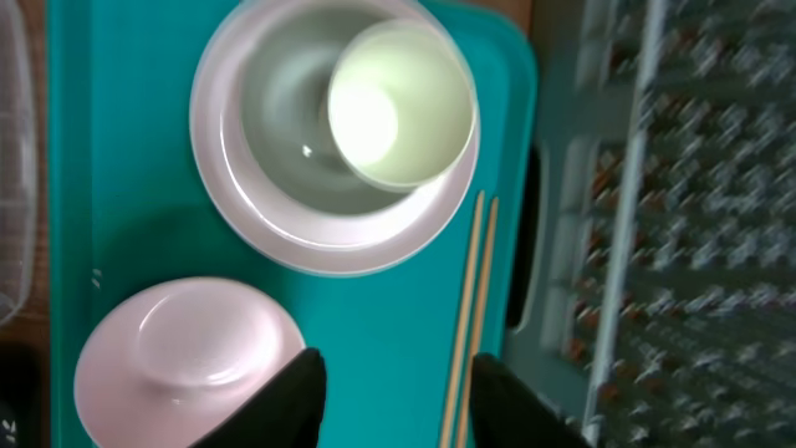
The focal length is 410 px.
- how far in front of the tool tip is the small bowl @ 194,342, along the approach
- 126mm
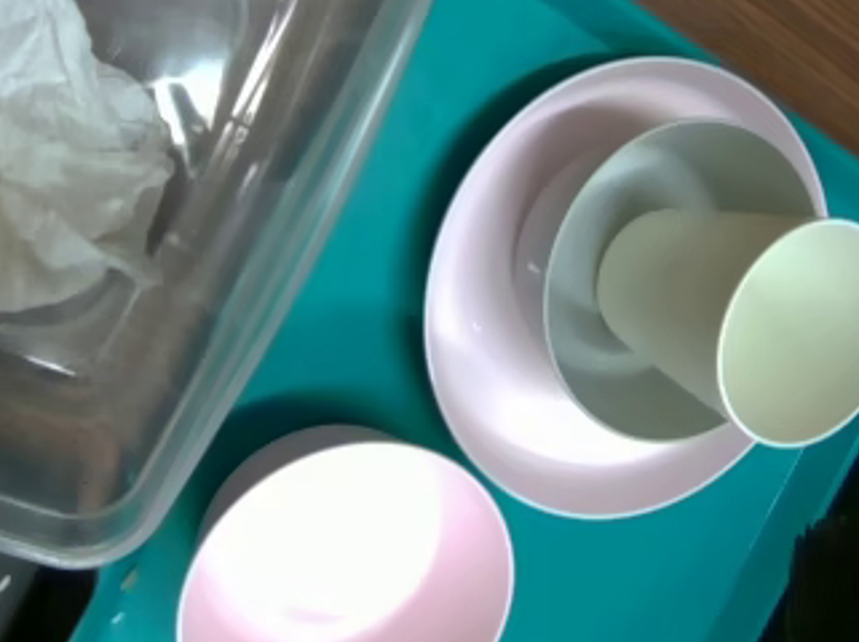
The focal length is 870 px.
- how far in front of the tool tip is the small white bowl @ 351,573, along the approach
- 177mm
